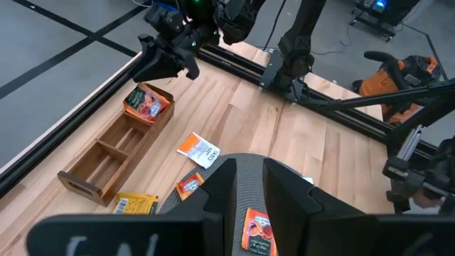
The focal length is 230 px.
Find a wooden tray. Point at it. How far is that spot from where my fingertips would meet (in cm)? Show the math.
Where the fingertips would meet: at (250, 170), depth ≈ 11.0 cm
Wooden tray: at (95, 178), depth ≈ 40.9 cm
Forward = object depth - fingertip depth = 40.9 - 11.0 = 29.9 cm
Right of the fingertips ≈ -25.0 cm
Down from the fingertips ≈ 6.7 cm
Distance = sqrt(forward^2 + right^2 + down^2) = sqrt(29.9^2 + (-25.0)^2 + 6.7^2) = 39.5 cm
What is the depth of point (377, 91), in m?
1.96
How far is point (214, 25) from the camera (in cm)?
47.9
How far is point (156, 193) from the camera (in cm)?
42.8
